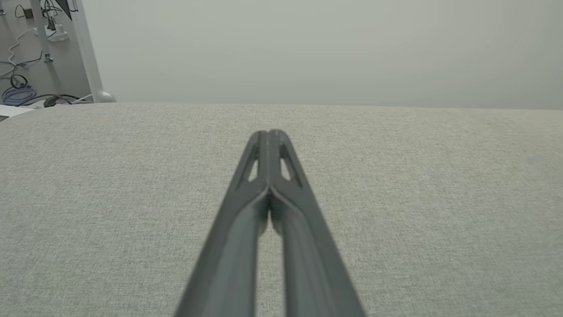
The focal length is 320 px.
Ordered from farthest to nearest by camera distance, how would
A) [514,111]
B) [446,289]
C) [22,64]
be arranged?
[22,64] > [514,111] > [446,289]

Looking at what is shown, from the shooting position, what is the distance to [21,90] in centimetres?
109.6

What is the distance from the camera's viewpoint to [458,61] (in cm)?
67.4

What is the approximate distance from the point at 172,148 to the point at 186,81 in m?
0.369

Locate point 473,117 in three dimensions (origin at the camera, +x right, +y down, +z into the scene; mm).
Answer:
(276, -60, 470)

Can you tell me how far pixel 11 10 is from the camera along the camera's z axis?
1.875 metres

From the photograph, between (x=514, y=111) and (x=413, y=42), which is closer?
(x=514, y=111)

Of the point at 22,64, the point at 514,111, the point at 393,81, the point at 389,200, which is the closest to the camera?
the point at 389,200

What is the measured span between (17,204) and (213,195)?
0.596 feet

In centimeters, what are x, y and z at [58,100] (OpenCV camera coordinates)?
(-77.0, -19.6, 100.8)

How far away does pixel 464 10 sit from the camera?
603mm

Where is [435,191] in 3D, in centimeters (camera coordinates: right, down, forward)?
(14.7, 3.1, 32.1)

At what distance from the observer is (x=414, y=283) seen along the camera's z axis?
249 mm

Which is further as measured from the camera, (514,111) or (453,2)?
(453,2)

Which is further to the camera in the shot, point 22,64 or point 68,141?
point 22,64

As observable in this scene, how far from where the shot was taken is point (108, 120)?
15.31 inches

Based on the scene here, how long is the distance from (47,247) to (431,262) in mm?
302

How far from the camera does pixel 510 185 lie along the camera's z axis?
1.112ft

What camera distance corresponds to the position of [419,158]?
36.1 centimetres

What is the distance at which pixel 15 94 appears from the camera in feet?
3.547

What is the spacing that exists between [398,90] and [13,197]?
2.282ft

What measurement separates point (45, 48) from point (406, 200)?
1.676 m

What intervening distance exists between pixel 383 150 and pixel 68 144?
0.361 meters
